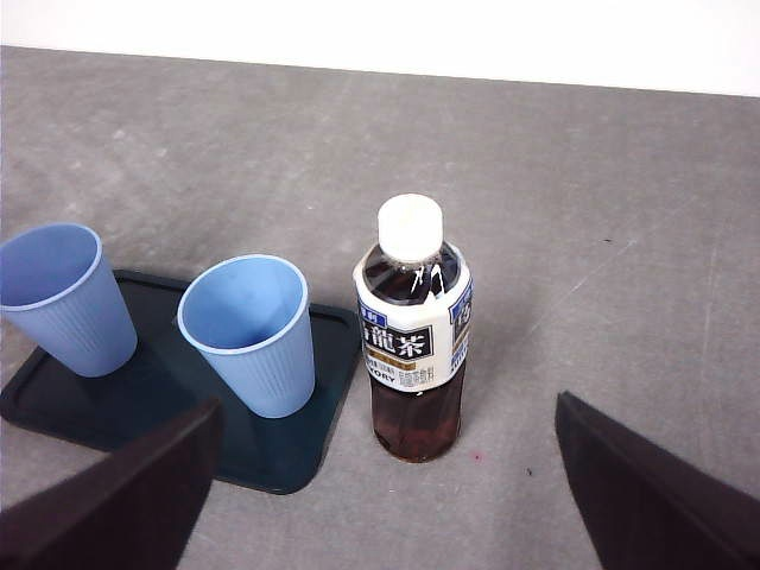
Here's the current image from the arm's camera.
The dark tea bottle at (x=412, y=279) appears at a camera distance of 0.257 m.
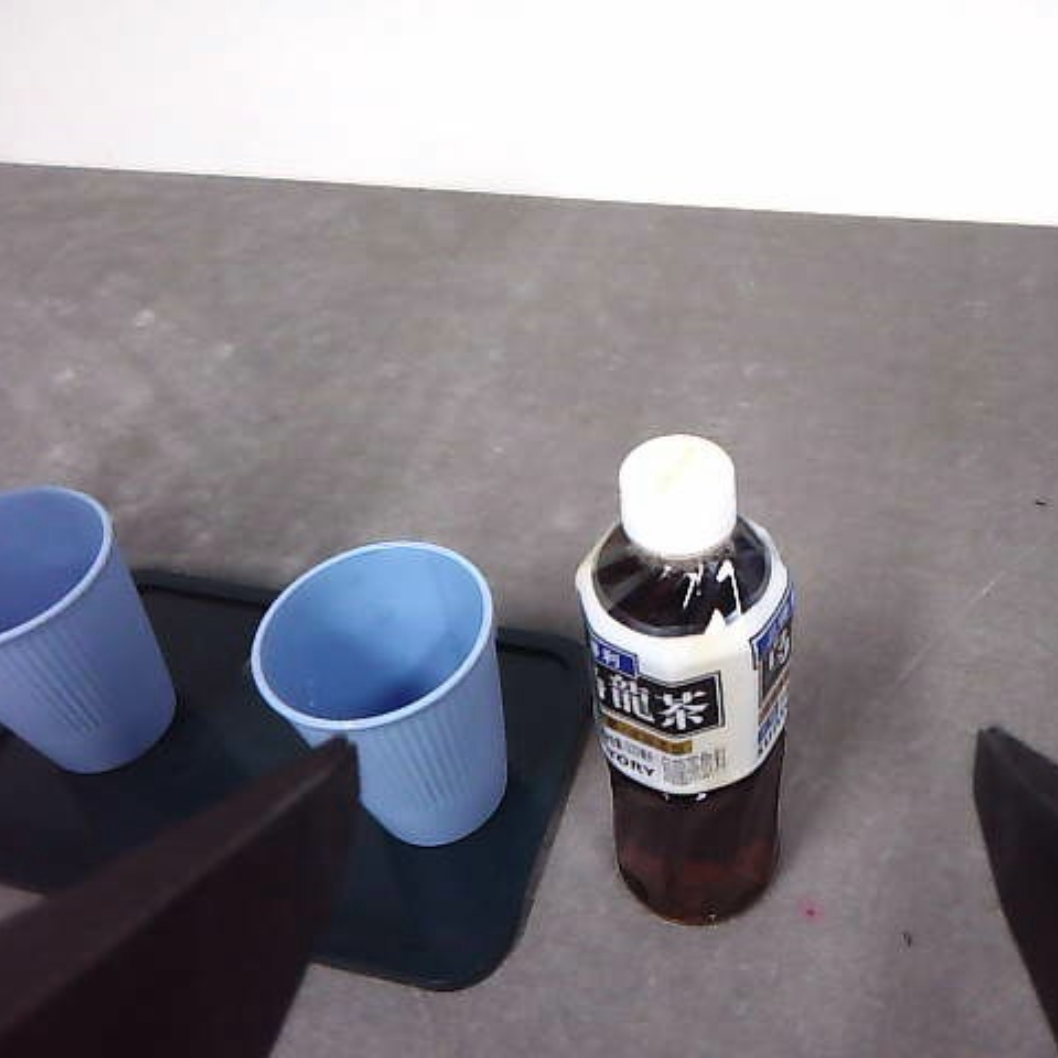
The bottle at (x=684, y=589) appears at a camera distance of 0.262 m.
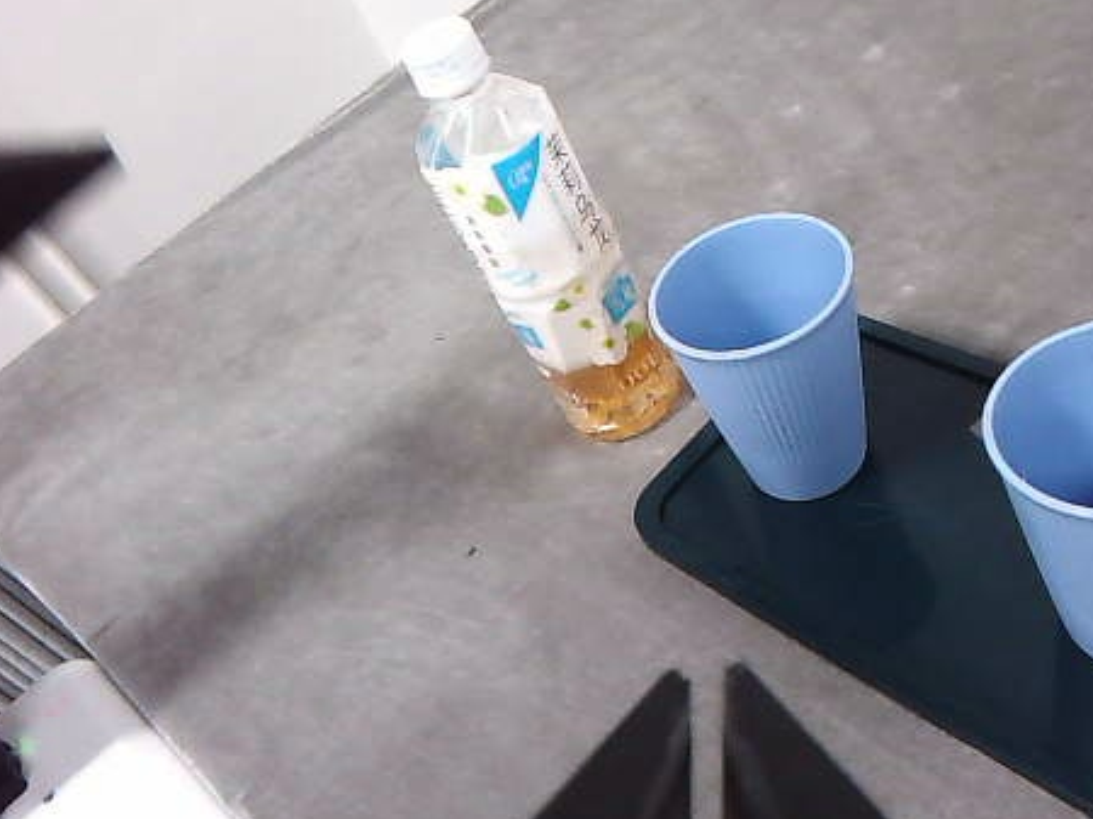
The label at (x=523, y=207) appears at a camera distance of 0.432 m.
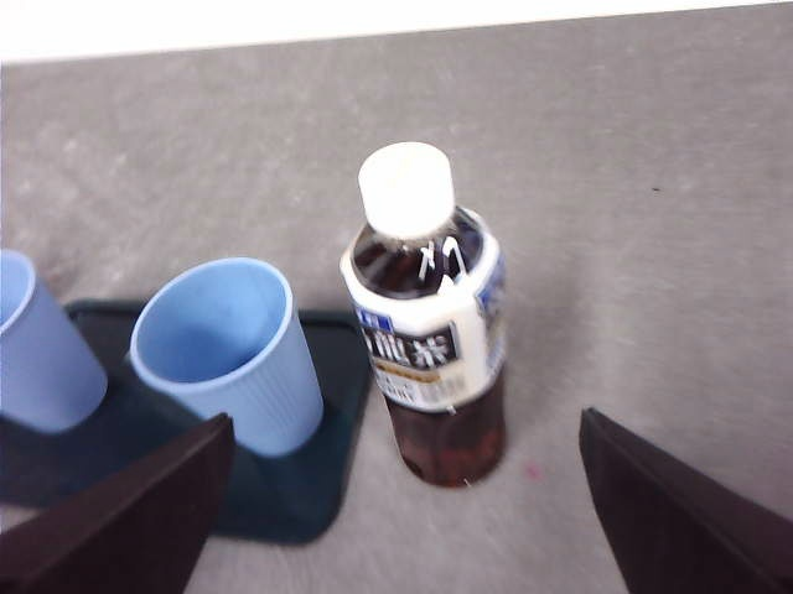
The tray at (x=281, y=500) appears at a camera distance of 0.324 m.
